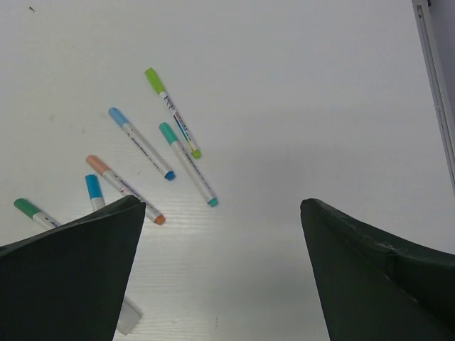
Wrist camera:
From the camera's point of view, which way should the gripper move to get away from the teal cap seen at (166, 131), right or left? right
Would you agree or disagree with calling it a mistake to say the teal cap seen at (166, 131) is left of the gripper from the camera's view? disagree
